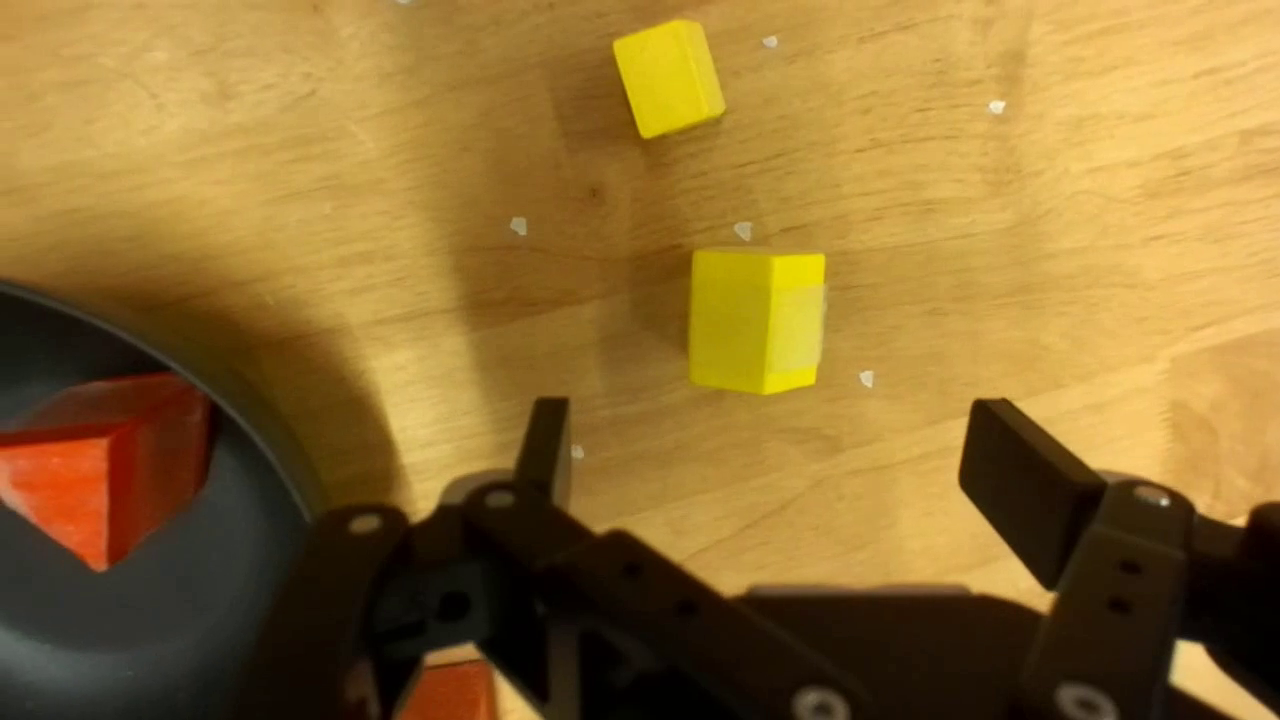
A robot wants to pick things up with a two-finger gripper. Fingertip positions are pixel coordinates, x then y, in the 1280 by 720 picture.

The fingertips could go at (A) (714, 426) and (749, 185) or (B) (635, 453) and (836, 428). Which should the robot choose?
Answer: A

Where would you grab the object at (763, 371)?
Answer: [[647, 311], [830, 308]]

